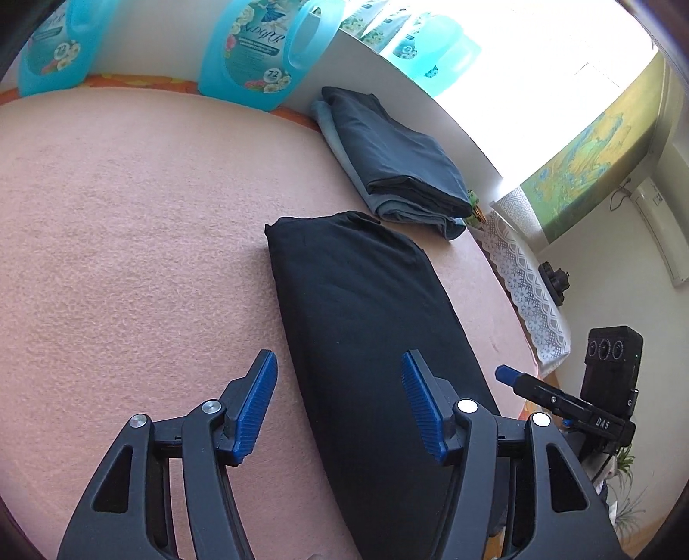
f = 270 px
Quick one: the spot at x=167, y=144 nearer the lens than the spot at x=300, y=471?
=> nope
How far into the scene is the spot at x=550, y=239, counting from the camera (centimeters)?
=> 167.5
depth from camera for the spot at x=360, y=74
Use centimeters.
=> 41.1
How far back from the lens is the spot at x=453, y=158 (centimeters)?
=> 69.4
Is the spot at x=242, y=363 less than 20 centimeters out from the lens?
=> yep
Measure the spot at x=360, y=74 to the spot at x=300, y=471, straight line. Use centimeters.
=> 60.8
